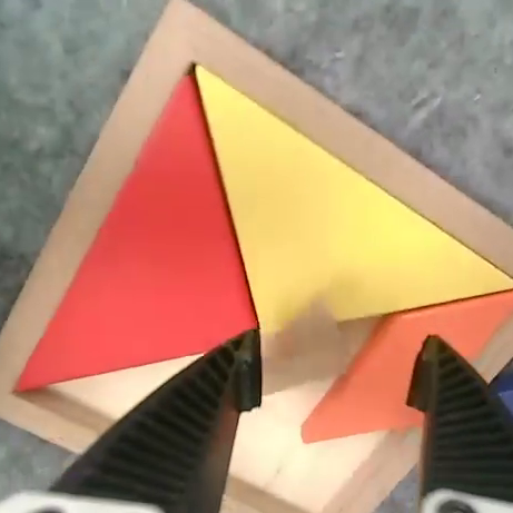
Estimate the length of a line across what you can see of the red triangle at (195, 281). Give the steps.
Real size ≈ 4.5 cm
Opposite edges: (99, 230), (254, 313)
Apparent size = √((254 - 99)² + (313 - 230)²) = 176 px
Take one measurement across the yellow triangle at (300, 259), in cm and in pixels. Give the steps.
Real size ≈ 4.7 cm
Opposite edges: (259, 321), (359, 173)
Apparent size = √((359 - 259)² + (321 - 173)²) = 179 px
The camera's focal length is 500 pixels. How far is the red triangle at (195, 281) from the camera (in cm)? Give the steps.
Distance from the camera = focal length × real size / apparent size = 500 × 4.5 / 176 = 12.8 cm
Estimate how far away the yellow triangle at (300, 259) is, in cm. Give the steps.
Distance from the camera = focal length × real size / apparent size = 500 × 4.7 / 179 = 13.1 cm
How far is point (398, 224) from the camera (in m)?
0.129
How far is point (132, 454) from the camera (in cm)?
8.4
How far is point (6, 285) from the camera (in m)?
0.141
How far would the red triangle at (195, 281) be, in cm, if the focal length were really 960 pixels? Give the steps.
Distance from the camera = focal length × real size / apparent size = 960 × 4.5 / 176 = 24.5 cm
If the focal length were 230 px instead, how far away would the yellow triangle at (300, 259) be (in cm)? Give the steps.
Distance from the camera = focal length × real size / apparent size = 230 × 4.7 / 179 = 6.0 cm
